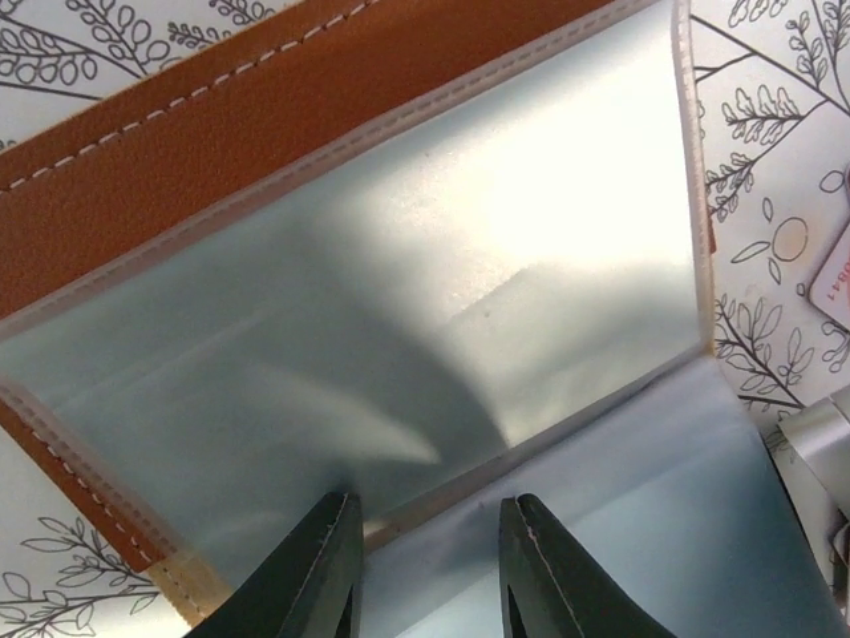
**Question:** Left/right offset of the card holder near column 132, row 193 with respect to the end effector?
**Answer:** That's 1.6 inches to the left.

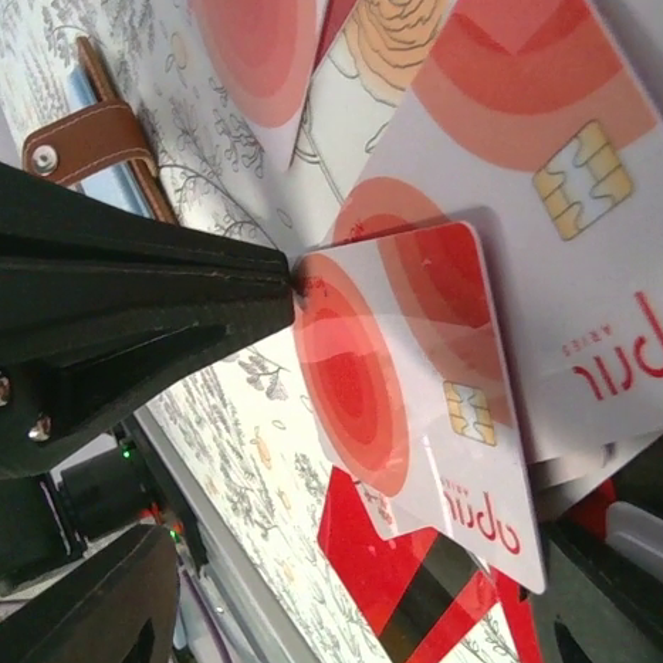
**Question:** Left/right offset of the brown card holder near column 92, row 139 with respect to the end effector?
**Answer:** That's 3.5 inches to the left.

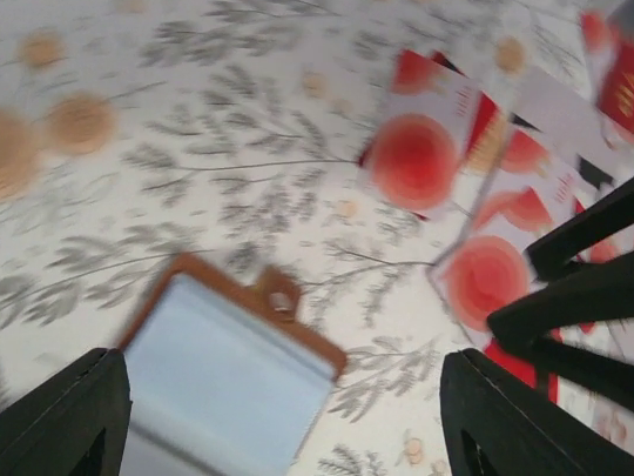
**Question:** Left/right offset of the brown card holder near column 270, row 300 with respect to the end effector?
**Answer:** That's 0.3 inches to the left.

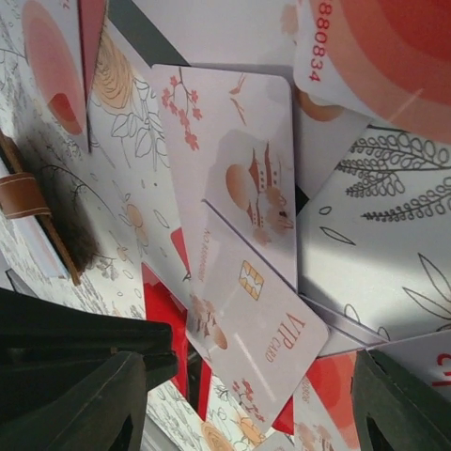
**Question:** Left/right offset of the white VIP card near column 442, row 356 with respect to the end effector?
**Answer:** That's 1.5 inches to the right.

